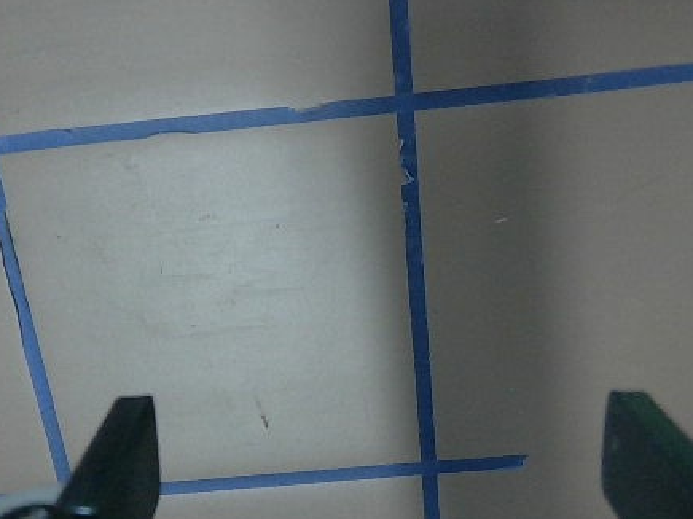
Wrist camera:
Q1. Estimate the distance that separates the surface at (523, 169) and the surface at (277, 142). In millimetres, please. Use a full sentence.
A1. The vector from the surface at (523, 169) to the surface at (277, 142) has a length of 137 mm.

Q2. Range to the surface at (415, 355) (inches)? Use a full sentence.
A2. The surface at (415, 355) lies at roughly 18 in from the camera.

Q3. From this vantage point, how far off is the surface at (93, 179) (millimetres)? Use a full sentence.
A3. The surface at (93, 179) appears at a camera distance of 416 mm.

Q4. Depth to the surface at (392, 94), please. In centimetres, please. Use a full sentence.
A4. Along the camera's viewing axis, the surface at (392, 94) is 40 cm out.

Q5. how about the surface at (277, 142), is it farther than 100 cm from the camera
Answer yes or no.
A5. no

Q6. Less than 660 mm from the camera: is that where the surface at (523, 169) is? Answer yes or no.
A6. yes

